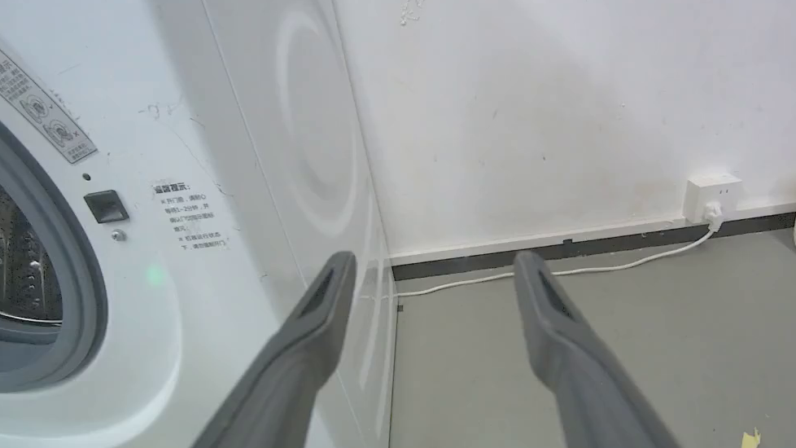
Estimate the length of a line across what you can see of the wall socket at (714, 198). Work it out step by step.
Physical size ≈ 10.5 cm
Opposite edges: (685, 198), (739, 198)
Size in pixels = 739 − 685 = 54 px
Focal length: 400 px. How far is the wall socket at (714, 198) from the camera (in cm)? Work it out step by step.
Depth = focal length × physical size ÷ size in pixels = 400 × 10.5 ÷ 54 = 77.8 cm
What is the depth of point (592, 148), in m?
0.786
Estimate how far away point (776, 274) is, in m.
0.756
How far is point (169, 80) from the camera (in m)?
0.209
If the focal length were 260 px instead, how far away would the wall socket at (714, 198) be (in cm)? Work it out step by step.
Depth = focal length × physical size ÷ size in pixels = 260 × 10.5 ÷ 54 = 50.6 cm
